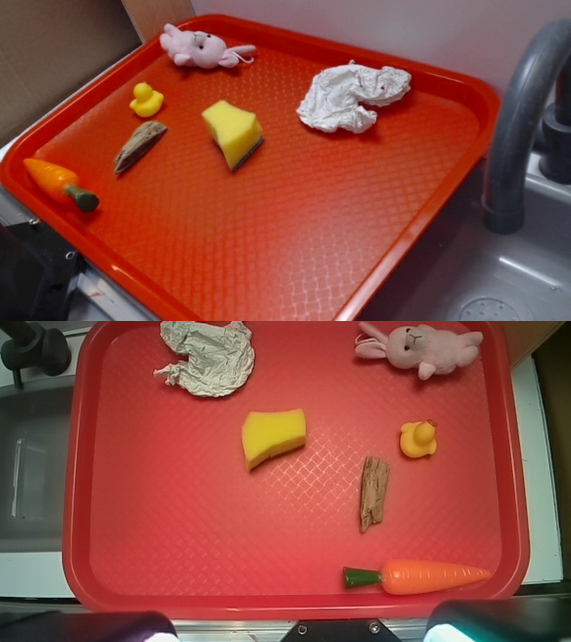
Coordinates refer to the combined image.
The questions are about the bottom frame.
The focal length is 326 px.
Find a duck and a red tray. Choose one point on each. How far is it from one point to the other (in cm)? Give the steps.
Duck: pixel (416, 439), depth ≈ 28.2 cm
Red tray: pixel (290, 578), depth ≈ 28.6 cm
Gap in the image plane ≈ 16.5 cm
Depth gap = 28.6 − 28.2 = 0.4 cm
Total distance = √(gap in the image plane² + depth gap²) = √(16.5² + 0.4²) = 16.5 cm
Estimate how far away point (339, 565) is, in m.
0.286
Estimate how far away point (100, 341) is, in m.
0.315
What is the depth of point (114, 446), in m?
0.305
